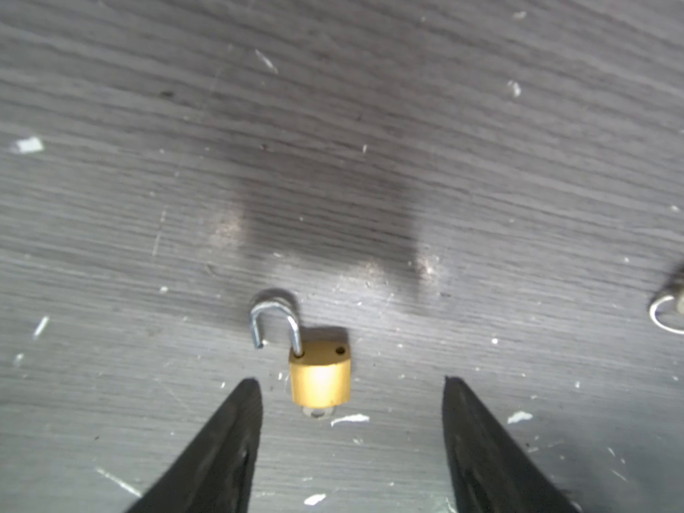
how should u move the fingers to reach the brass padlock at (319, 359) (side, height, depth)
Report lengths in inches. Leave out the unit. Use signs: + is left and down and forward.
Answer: (0.3, -0.1, 0.5)
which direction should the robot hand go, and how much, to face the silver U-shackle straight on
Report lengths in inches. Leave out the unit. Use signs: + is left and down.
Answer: (0.9, -0.8)
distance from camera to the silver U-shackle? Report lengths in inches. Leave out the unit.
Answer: 4.0
